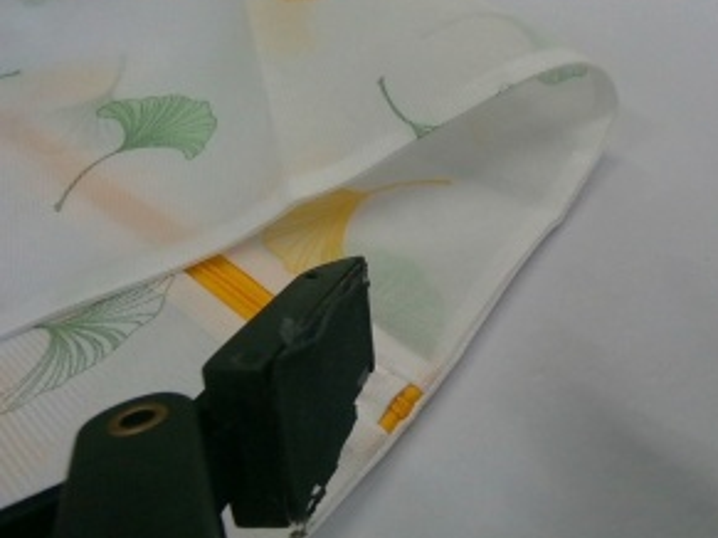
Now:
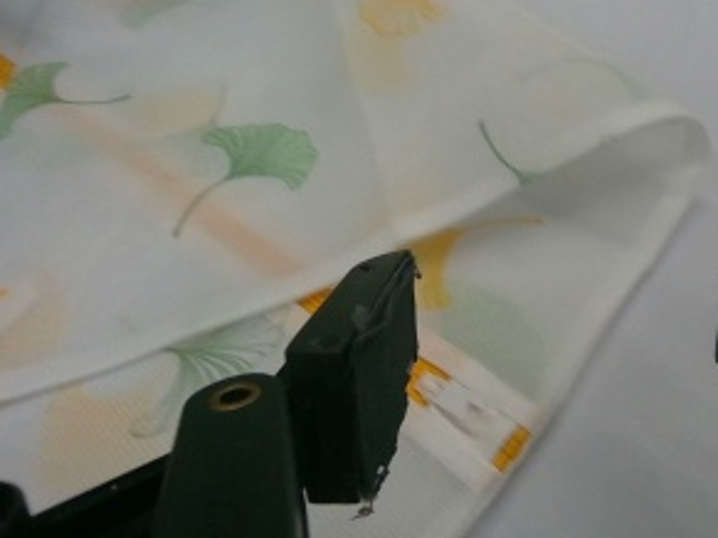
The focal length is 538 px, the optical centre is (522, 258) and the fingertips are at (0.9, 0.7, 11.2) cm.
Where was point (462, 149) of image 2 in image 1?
[361, 107]
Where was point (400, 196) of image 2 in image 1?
[296, 156]
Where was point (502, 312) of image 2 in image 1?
[401, 271]
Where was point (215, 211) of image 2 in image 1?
[104, 182]
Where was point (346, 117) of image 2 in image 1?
[249, 84]
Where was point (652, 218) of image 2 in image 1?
[561, 173]
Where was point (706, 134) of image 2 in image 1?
[613, 84]
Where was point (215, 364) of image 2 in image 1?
[89, 337]
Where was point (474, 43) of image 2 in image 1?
[379, 3]
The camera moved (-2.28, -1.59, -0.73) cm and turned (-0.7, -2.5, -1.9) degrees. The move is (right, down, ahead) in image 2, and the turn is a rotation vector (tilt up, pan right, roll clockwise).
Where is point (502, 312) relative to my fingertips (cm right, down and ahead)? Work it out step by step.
In image 1: (401, 271)
Lens distortion: small
Corrected for the turn = (401, 271) rotated by (0.7, 2.5, 1.9) degrees = (425, 261)
Parallax in x = 425 - 502 = -77 px
Pixels from centre = 425 - 522 = -97 px
Depth = (focal length * move right - pixels from centre * move ahead) / parallax = (538 * (-2.28) - (-97) * (-0.73)) / (-77) = (-1226.64 - 70.81) / (-77) = -1297.45 / (-77) = 16.9 cm
Right of the camera = (x - centre x) * depth / focal length = (502 - 522) * 16.9 / 538 = -0.6 cm
Down from the camera = (y - centre y) * depth / focal length = (312 - 258) * 16.9 / 538 = 1.7 cm
From the fingertips = (right, down, depth) - fingertips = (-0.6, 1.7, 16.9) - (0.9, 0.7, 11.2) = (-1.5, 1.0, 5.7) cm
Between the fingers? no
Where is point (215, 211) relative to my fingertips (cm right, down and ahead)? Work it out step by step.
In image 1: (104, 182)
Lens distortion: small
Corrected for the turn = (104, 182) rotated by (0.7, 2.5, 1.9) degrees = (142, 165)
Parallax in x = 142 - 215 = -73 px
Pixels from centre = 142 - 522 = -380 px
Depth = (focal length * move right - pixels from centre * move ahead) / parallax = (538 * (-2.28) - (-380) * (-0.73)) / (-73) = (-1226.64 - 277.4) / (-73) = -1504.04 / (-73) = 20.6 cm
Right of the camera = (x - centre x) * depth / focal length = (215 - 522) * 20.6 / 538 = -11.8 cm
Down from the camera = (y - centre y) * depth / focal length = (211 - 258) * 20.6 / 538 = -1.8 cm
From the fingertips = (right, down, depth) - fingertips = (-11.8, -1.8, 20.6) - (0.9, 0.7, 11.2) = (-12.7, -2.5, 9.4) cm
Between the fingers? no
